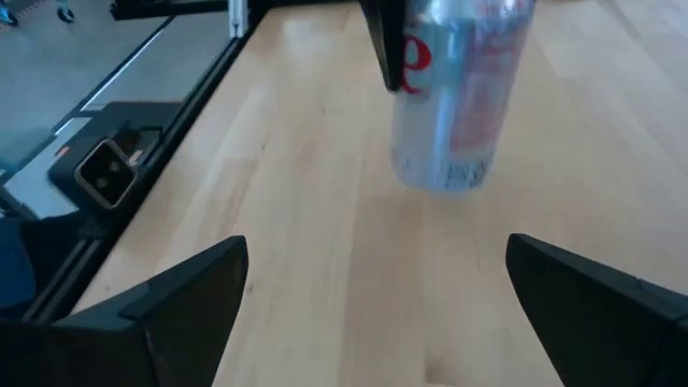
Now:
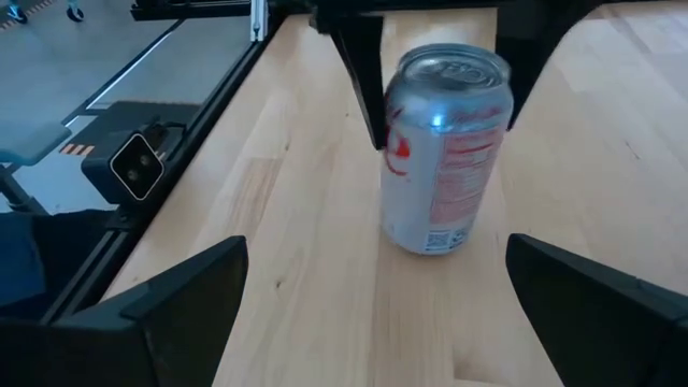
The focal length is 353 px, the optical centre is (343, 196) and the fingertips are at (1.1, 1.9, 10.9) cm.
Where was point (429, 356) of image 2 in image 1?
[401, 359]
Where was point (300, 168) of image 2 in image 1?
[277, 168]
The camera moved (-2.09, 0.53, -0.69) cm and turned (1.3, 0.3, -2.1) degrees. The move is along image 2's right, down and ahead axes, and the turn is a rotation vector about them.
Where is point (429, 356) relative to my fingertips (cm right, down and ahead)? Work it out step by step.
Same point in image 1: (401, 359)
Lens distortion: small
Without the rotation = (401, 359) rotated by (-1.3, -0.3, 2.1) degrees = (394, 371)
Parallax in x = 394 - 429 = -35 px
Pixels from centre = 394 - 343 = 51 px
Depth = (focal length × move right - pixels from centre × move ahead) / parallax = (353 × (-2.09) - 51 × (-0.69)) / (-35) = (-737.77 - (-35.19)) / (-35) = -702.58 / (-35) = 20.1 cm
Right of the camera = (x - centre x) × depth / focal length = (429 - 343) × 20.1 / 353 = 4.9 cm
Down from the camera = (y - centre y) × depth / focal length = (356 - 196) × 20.1 / 353 = 9.1 cm
Offset = (right, down, depth) - fingertips = (4.9, 9.1, 20.1) - (1.1, 1.9, 10.9) = (3.8, 7.2, 9.2) cm
Would closing now pinch that exact spot? no
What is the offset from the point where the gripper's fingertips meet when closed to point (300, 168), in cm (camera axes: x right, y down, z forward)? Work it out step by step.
Same point in image 1: (277, 168)
Lens distortion: small
Without the rotation = (277, 168) rotated by (-1.3, -0.3, 2.1) degrees = (276, 174)
Parallax in x = 276 - 300 = -24 px
Pixels from centre = 276 - 343 = -67 px
Depth = (focal length × move right - pixels from centre × move ahead) / parallax = (353 × (-2.09) - (-67) × (-0.69)) / (-24) = (-737.77 - 46.23) / (-24) = -784 / (-24) = 32.7 cm
Right of the camera = (x - centre x) × depth / focal length = (300 - 343) × 32.7 / 353 = -4.0 cm
Down from the camera = (y - centre y) × depth / focal length = (168 - 196) × 32.7 / 353 = -2.6 cm
Offset = (right, down, depth) - fingertips = (-4.0, -2.6, 32.7) - (1.1, 1.9, 10.9) = (-5.1, -4.5, 21.8) cm
Would closing now pinch that exact spot? no
